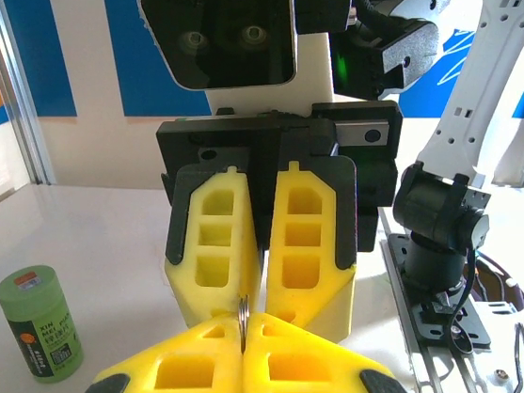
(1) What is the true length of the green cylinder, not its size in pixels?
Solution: 11.4 cm
